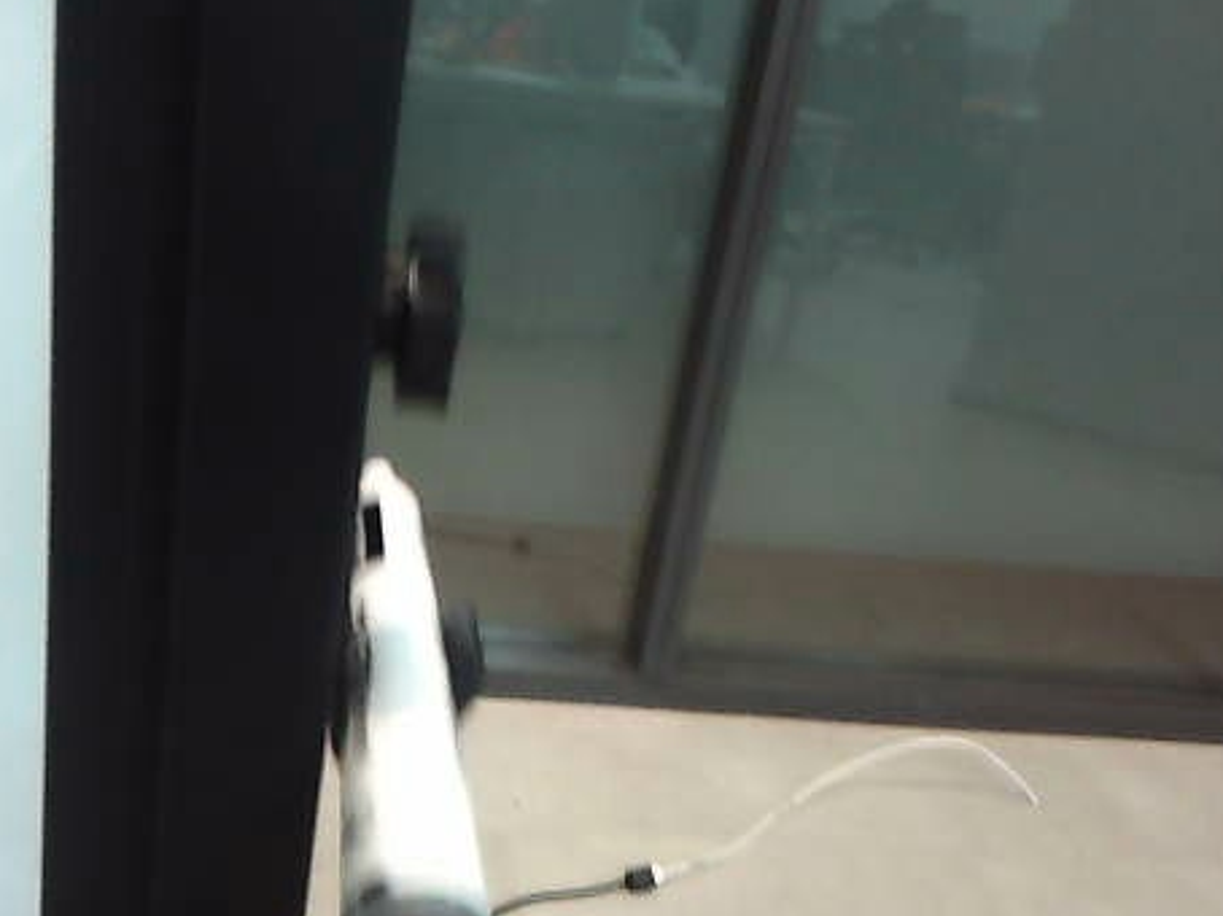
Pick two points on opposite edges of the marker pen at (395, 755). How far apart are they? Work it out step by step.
Physical size ≈ 1.6 cm
Endpoints: (332, 758), (458, 753)
Size in the image = √((458 - 332)² + (758 - 753)²) = 126 px
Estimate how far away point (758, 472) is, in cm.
171.6
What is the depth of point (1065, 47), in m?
1.500
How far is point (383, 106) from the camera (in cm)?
12.5
